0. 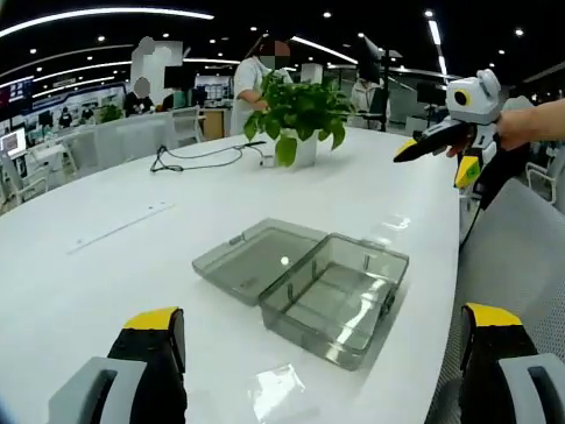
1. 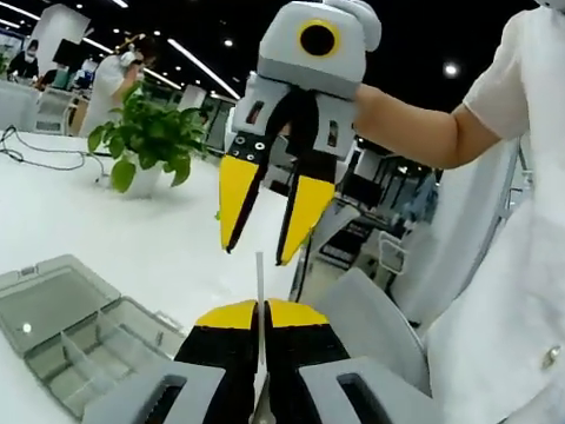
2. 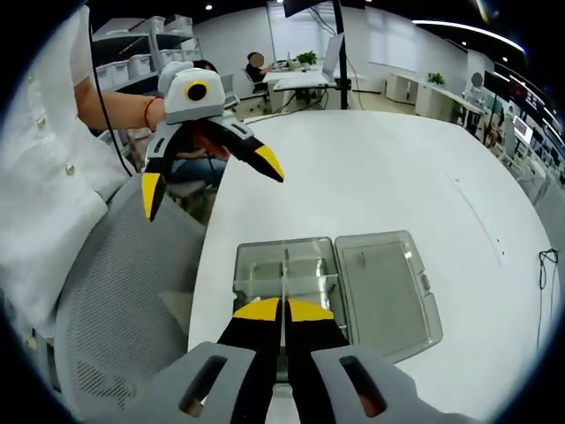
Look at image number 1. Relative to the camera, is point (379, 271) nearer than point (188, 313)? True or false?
false
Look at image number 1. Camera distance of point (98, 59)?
roughly 138.3 inches
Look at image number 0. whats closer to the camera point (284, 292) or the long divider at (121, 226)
point (284, 292)
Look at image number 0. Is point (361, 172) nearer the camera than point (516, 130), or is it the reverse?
point (516, 130)
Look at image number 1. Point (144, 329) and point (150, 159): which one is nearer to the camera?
point (144, 329)
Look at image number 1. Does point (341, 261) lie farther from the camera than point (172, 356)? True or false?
true
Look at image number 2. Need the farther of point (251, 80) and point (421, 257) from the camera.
point (251, 80)
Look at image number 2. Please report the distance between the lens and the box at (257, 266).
roughly 9.8 inches
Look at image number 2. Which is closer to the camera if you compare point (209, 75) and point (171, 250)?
point (209, 75)
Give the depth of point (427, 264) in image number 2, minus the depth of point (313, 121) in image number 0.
-18.6 inches
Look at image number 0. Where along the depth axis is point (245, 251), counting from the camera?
roughly 13.4 inches
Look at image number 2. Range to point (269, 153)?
roughly 8.3 inches
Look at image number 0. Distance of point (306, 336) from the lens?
roughly 7.8 inches
